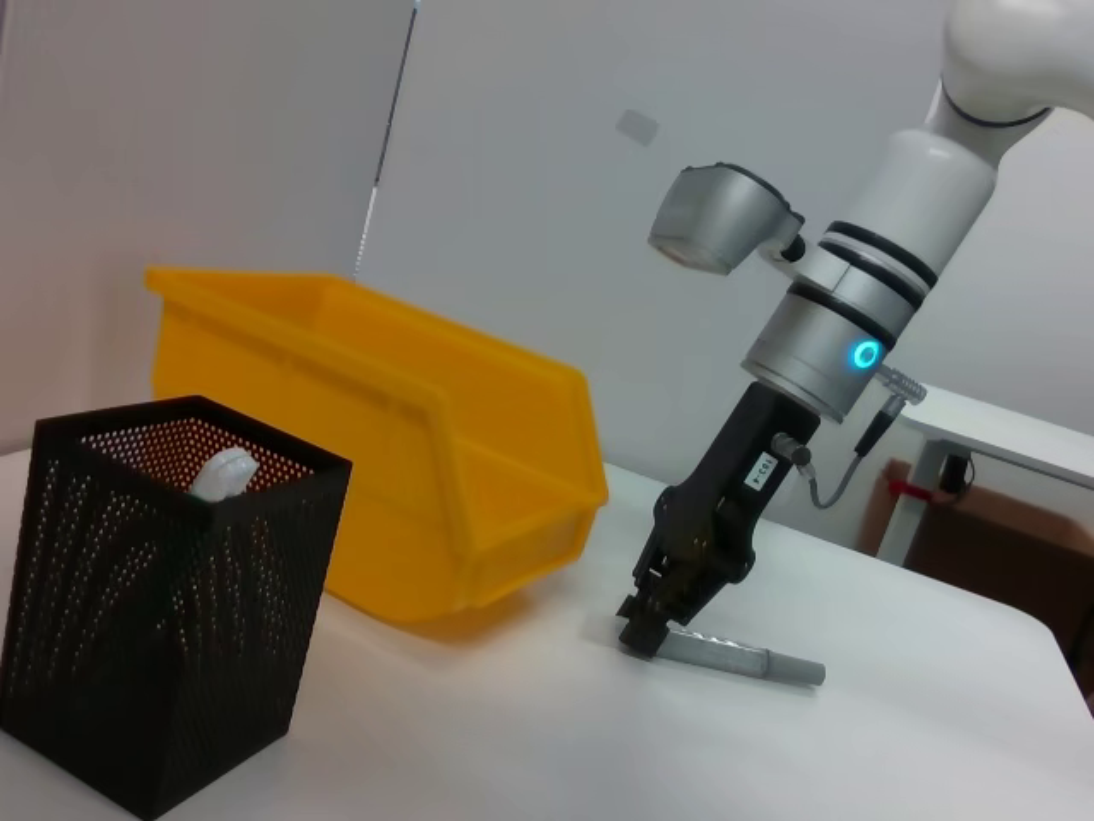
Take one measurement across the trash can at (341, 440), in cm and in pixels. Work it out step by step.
True span ≈ 24.0 cm
Endpoints: (152, 367), (587, 536)
Span in pixels = sqrt((587 - 152)^2 + (536 - 367)^2) = 467 px
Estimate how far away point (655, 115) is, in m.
0.82
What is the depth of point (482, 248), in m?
0.87
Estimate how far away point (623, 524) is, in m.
0.72
